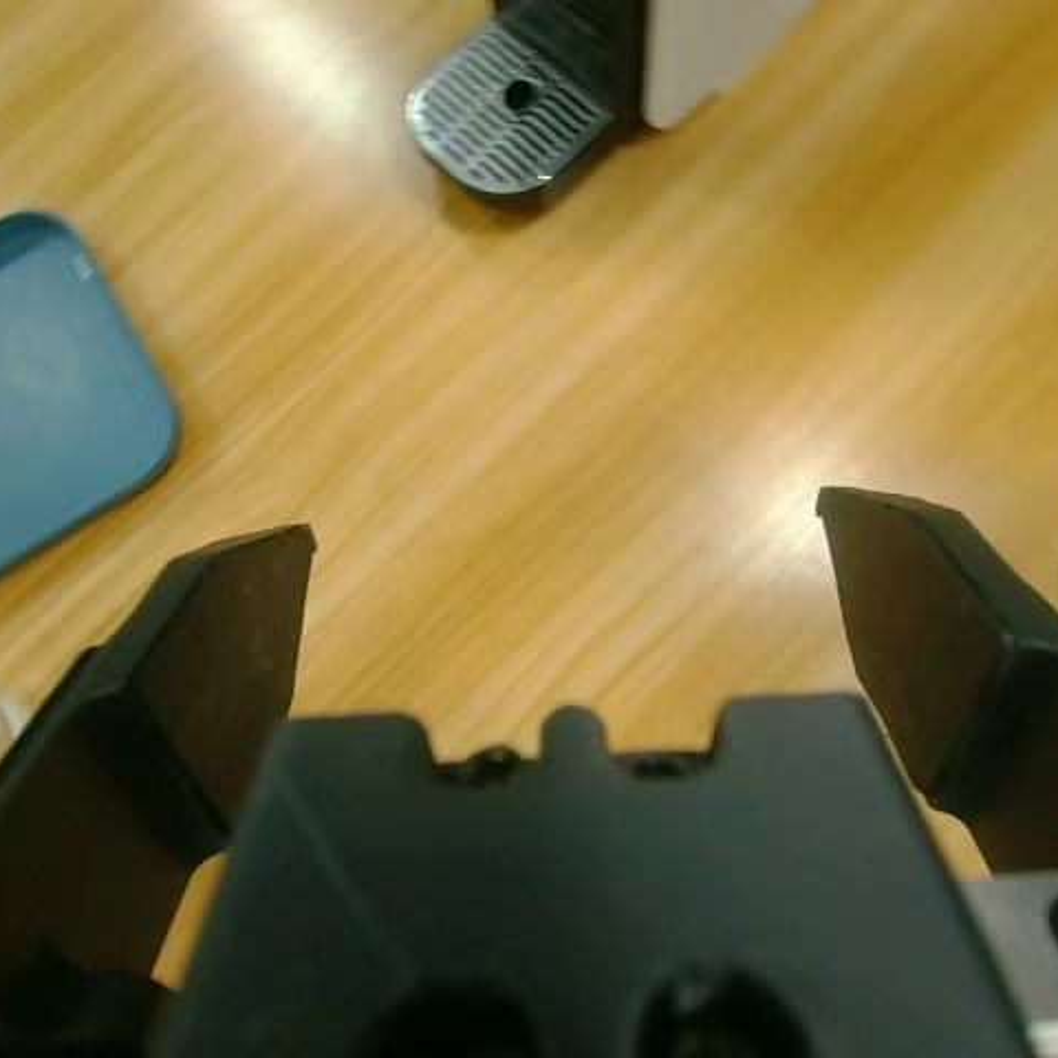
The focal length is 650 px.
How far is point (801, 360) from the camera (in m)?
0.316
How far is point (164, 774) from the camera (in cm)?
8.0
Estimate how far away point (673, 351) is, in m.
0.319
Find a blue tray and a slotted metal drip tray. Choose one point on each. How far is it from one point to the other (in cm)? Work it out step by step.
Blue tray: pixel (9, 397), depth ≈ 32.5 cm
Slotted metal drip tray: pixel (499, 115), depth ≈ 31.2 cm
Offset across the image ≈ 28.0 cm
Depth offset = 32.5 − 31.2 = 1.3 cm
Total distance = √(offset across the image² + depth offset²) = √(28.0² + 1.3²) = 28.0 cm
